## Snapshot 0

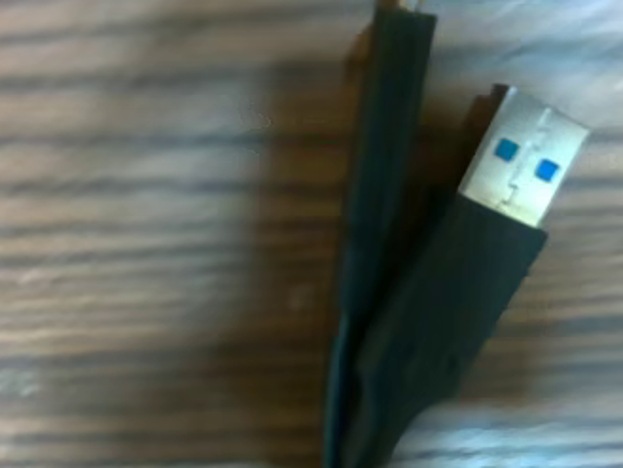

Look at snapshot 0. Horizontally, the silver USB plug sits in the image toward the right.
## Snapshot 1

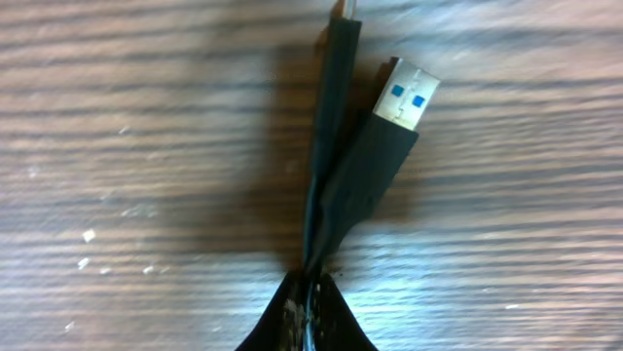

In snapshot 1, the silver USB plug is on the right.
